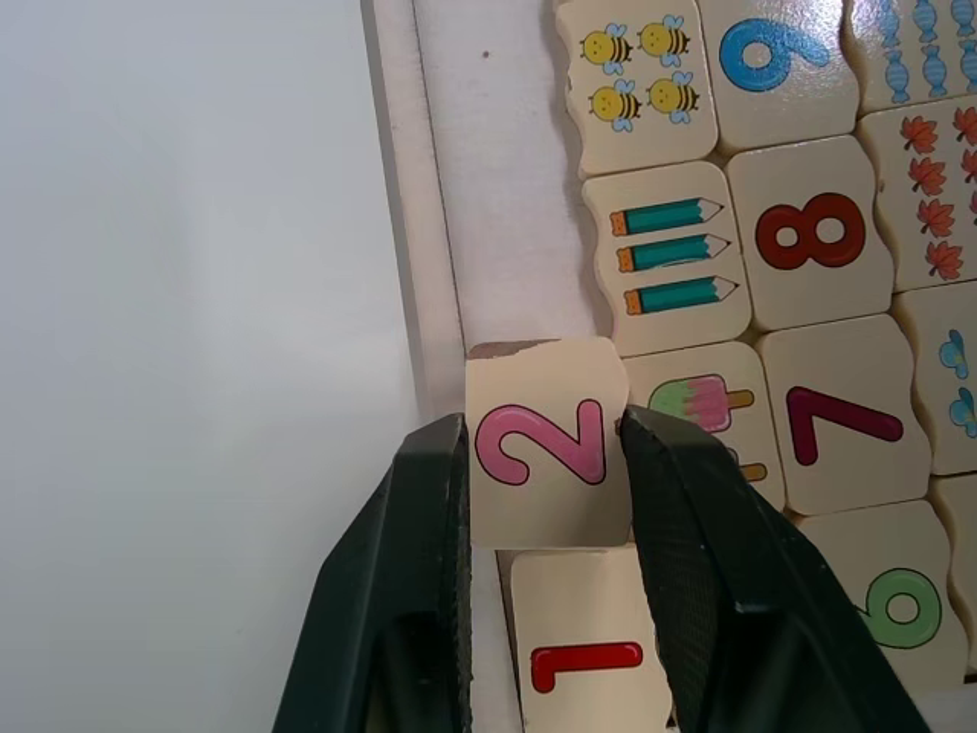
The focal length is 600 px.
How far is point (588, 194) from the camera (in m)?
0.118
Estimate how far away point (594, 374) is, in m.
0.099
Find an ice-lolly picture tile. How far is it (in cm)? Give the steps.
Location: (669, 263)
Edge pixels: (653, 170), (683, 347)
Size in the image = √((683 − 653)² + (347 − 170)²) = 180 px
True size ≈ 3.5 cm
Distance from the camera = focal length × true size / size in the image = 600 × 3.5 / 180 = 11.7 cm
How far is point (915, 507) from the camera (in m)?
0.113
